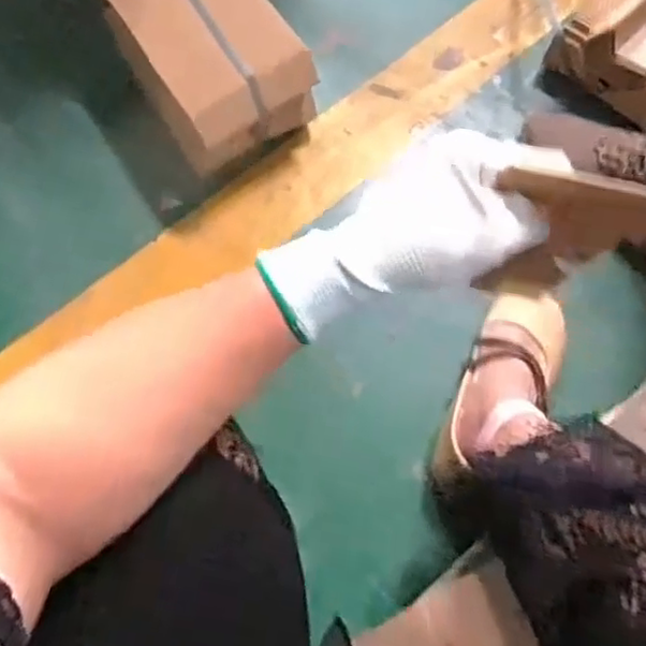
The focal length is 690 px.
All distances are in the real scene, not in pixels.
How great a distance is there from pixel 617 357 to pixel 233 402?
55.8cm

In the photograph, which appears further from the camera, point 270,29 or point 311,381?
point 311,381

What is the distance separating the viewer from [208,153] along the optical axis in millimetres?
740

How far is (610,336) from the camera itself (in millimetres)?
766

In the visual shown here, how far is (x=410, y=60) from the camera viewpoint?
90.8cm

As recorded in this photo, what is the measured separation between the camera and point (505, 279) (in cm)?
35.6

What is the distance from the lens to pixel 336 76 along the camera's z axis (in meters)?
0.97

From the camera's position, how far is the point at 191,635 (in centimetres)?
37.4

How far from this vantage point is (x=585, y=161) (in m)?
0.83

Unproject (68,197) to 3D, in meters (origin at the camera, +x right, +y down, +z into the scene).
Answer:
(-0.321, -0.159, 0.845)

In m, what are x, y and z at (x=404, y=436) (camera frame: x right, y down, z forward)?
(0.086, 0.115, 0.786)

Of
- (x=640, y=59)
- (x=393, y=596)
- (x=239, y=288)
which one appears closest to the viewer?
(x=239, y=288)

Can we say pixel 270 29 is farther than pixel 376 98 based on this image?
No

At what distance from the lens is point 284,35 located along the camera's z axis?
0.75 meters

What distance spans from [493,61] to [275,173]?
351 mm

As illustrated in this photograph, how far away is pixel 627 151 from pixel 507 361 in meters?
0.30

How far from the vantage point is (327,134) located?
34.25 inches

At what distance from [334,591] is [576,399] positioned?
32.7 cm

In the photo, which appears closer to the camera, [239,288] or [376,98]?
[239,288]

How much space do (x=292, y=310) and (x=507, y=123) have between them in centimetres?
67.9

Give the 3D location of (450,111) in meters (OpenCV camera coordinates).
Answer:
(0.170, -0.286, 0.898)

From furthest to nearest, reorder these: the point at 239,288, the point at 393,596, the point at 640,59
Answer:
the point at 640,59 > the point at 393,596 > the point at 239,288

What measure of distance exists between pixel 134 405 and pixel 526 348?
53.2 centimetres
